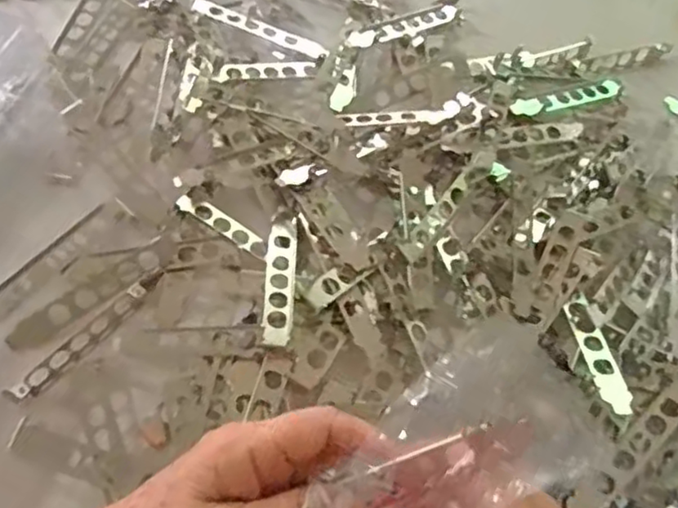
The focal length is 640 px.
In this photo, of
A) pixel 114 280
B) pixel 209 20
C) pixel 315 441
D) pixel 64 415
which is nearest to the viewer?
pixel 315 441

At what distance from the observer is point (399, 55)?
1.833ft

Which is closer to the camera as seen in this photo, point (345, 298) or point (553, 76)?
point (345, 298)

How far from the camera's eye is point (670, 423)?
15.91 inches

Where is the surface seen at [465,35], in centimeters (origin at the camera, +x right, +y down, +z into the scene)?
(11.6, -20.1, 59.1)

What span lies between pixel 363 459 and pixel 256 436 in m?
0.050

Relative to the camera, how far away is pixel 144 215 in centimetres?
47.2

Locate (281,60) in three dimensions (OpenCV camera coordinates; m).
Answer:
(-0.049, -0.163, 0.543)

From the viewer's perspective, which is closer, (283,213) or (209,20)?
(283,213)

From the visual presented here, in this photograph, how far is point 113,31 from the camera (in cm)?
54.7

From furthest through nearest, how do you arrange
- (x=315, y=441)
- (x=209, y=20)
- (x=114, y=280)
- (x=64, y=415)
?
1. (x=209, y=20)
2. (x=114, y=280)
3. (x=64, y=415)
4. (x=315, y=441)

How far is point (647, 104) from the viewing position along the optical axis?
0.576 meters

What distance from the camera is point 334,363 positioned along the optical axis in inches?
16.82

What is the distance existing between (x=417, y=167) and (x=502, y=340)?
142 mm

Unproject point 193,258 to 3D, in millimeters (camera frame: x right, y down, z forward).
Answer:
(-102, 3, 447)

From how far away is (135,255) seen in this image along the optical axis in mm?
437

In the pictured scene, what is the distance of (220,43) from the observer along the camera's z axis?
552 mm

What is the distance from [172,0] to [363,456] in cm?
43.3

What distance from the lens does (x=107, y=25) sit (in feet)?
1.798

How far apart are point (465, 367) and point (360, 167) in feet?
0.544

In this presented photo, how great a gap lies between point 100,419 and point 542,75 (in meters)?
0.447

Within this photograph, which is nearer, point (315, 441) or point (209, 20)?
point (315, 441)

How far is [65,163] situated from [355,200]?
0.217 m
